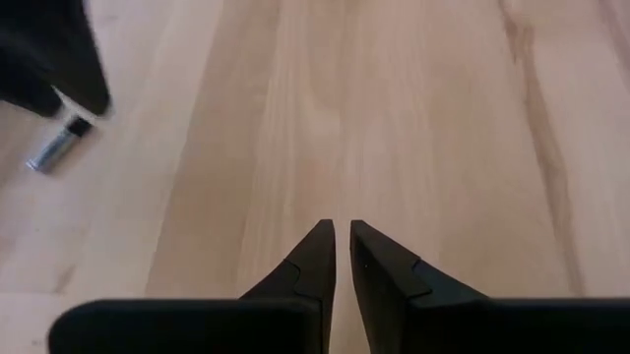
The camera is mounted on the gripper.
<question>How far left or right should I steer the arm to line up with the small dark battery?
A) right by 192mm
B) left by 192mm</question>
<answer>B)</answer>
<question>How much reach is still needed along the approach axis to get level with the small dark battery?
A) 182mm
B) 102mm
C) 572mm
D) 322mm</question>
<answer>B)</answer>
